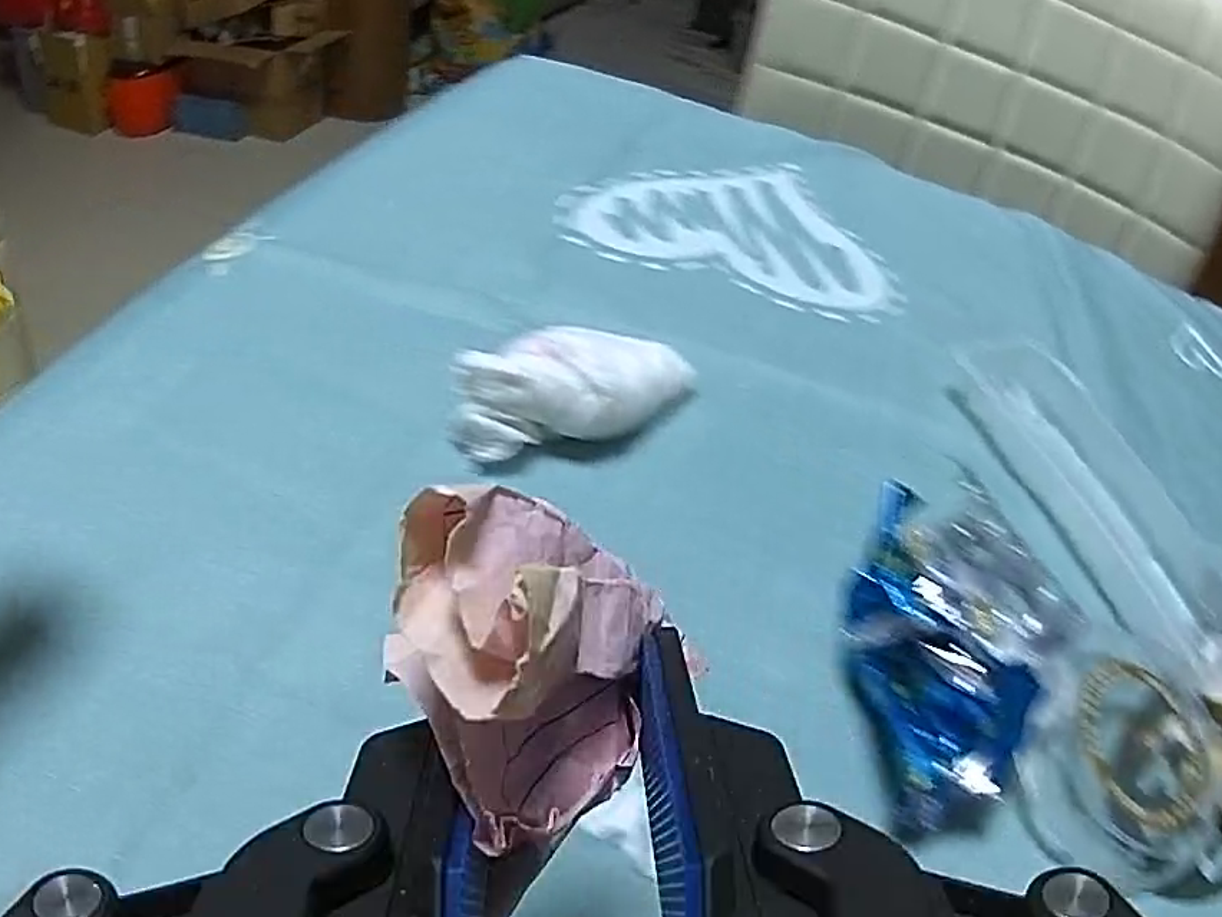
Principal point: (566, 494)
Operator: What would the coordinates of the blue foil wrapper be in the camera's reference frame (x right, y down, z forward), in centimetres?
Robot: [9.5, 6.4, 21.6]
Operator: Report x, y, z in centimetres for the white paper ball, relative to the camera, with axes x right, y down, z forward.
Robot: [0.1, -1.9, 28.1]
